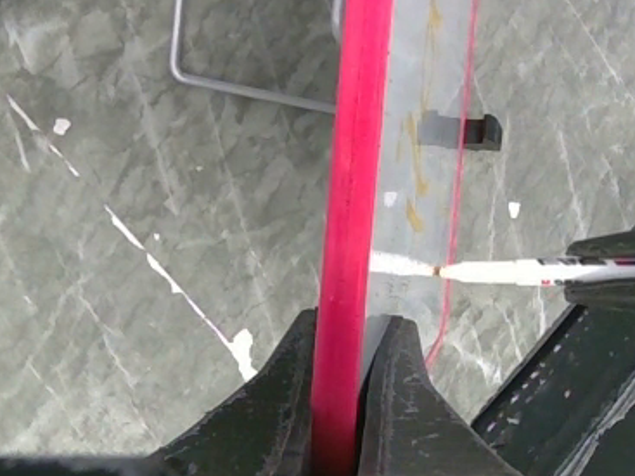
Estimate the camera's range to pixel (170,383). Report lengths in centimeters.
34.5
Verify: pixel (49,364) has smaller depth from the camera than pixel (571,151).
Yes.
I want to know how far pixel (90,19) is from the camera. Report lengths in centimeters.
32.7
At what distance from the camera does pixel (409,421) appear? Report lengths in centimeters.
8.9
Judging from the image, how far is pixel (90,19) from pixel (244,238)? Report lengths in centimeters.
11.6
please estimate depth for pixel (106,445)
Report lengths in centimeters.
33.4
